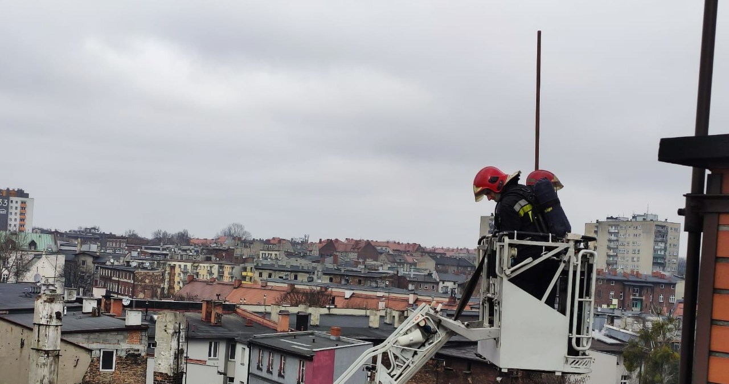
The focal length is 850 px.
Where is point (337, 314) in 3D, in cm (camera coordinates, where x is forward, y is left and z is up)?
(6175, 196, -885)

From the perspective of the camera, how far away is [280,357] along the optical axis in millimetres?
37281

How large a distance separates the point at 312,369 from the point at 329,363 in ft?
3.67

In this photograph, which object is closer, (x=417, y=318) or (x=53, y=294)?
(x=417, y=318)

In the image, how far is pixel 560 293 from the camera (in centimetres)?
845

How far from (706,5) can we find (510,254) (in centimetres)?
281

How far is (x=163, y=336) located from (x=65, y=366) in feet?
23.2

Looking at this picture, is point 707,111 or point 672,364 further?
point 672,364

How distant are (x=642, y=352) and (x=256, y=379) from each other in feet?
65.4

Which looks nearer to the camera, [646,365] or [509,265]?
[509,265]

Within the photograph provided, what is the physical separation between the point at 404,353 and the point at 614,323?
180 ft

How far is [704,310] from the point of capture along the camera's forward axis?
626 centimetres

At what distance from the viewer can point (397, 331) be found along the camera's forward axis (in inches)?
343

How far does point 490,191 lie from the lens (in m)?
8.84

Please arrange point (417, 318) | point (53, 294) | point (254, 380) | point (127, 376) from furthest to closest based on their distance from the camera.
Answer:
point (254, 380)
point (127, 376)
point (53, 294)
point (417, 318)

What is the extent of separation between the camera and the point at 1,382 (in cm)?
3119

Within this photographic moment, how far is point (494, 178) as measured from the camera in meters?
8.81

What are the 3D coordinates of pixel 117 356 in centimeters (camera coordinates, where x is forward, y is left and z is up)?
(3403, 986, -659)

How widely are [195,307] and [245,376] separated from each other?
1510cm

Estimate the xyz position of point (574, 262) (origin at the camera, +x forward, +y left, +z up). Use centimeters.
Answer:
(827, -204, -69)

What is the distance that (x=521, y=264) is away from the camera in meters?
8.04

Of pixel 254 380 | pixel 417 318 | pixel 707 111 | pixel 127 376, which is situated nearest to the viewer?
pixel 707 111

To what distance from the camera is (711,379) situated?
20.4 ft
